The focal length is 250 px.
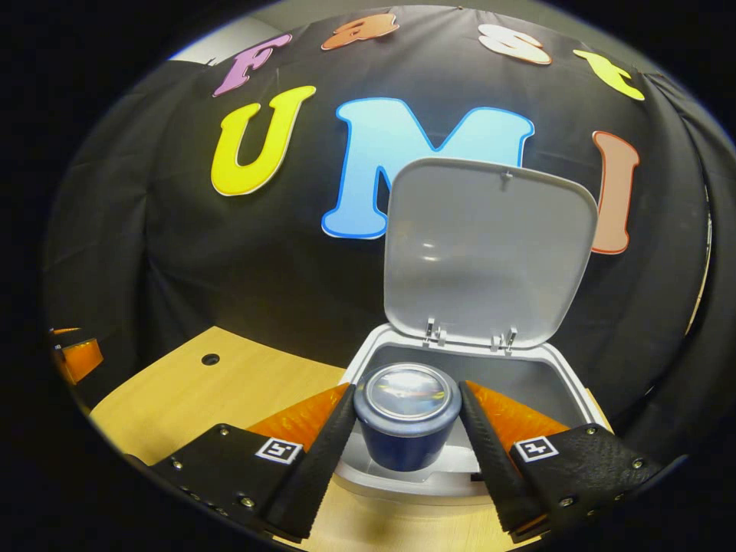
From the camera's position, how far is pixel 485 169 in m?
0.155

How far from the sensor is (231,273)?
537 millimetres

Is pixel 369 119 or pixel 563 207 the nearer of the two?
pixel 563 207

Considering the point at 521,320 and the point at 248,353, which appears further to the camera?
the point at 248,353

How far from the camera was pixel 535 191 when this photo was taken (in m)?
0.147

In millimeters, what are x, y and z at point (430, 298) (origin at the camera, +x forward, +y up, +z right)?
(224, -24, 58)

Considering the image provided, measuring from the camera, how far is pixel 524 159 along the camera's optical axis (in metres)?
0.290

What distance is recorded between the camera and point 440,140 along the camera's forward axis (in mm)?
313

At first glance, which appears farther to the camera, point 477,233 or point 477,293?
point 477,293

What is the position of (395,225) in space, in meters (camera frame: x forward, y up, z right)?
(0.200, 0.049, 0.023)

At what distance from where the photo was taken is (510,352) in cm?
20.4

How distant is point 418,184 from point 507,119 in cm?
28.8

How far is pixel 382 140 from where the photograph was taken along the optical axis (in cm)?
33.4

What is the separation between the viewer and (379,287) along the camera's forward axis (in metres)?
0.432

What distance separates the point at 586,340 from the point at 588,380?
161 mm

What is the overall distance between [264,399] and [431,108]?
0.697 metres

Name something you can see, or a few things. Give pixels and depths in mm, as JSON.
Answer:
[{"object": "garbage bin", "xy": [566, 394], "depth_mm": 131}, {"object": "upright lid", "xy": [488, 249], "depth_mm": 183}]

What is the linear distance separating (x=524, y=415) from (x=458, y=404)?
0.039m
